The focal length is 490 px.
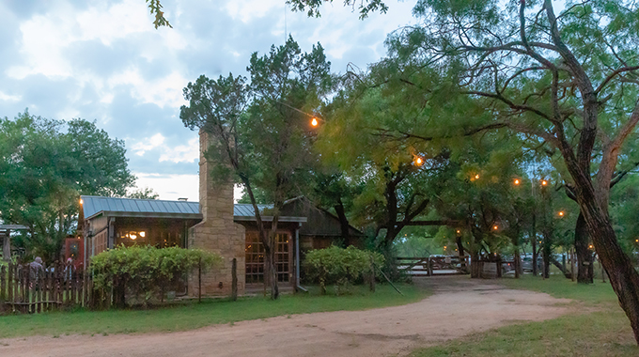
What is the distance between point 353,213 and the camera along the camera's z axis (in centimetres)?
2066

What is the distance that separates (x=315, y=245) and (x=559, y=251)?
37036 millimetres

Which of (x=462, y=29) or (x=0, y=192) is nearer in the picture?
(x=462, y=29)

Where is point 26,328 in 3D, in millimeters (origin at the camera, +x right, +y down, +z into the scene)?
(-5131, 2627, 8586)

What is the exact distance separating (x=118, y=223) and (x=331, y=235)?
9190mm

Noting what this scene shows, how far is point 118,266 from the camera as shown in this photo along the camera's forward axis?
11.2m

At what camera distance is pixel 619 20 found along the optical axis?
709cm

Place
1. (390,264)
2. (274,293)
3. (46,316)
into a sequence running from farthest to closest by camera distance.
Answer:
(390,264) > (274,293) > (46,316)

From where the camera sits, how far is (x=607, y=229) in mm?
6559

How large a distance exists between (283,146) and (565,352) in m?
8.45

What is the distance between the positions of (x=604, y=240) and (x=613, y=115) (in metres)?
4.26

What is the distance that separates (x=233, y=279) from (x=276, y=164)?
3458mm

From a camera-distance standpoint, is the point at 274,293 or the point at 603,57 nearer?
the point at 603,57

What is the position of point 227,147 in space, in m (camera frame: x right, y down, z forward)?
(-2.43, -0.81, 13.00)

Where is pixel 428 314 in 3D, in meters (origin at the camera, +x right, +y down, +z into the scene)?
(2.35, 2.93, 10.59)

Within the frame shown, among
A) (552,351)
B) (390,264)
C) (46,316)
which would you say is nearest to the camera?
(552,351)

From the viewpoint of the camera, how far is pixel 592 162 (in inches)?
695

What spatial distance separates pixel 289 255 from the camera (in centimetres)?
1711

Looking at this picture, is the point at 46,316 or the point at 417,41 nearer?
the point at 417,41

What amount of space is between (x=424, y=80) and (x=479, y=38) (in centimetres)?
122

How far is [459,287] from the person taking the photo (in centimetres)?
1859

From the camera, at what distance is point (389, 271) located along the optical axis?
1941 cm

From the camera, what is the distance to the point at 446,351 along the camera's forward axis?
255 inches
